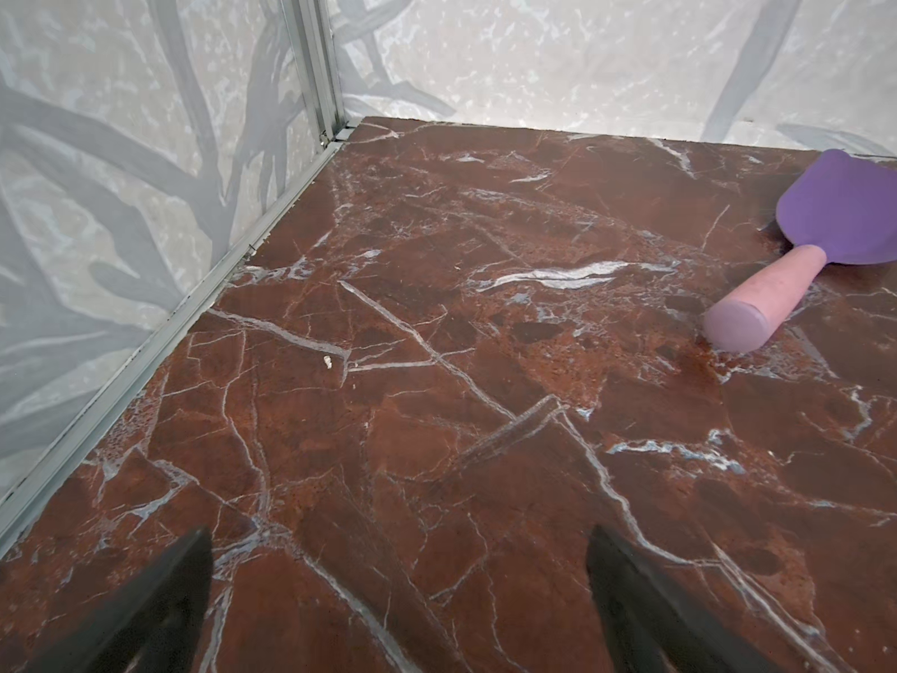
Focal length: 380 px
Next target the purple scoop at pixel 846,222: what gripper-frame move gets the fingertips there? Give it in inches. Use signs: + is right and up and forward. [+10.9, +1.6, +6.7]
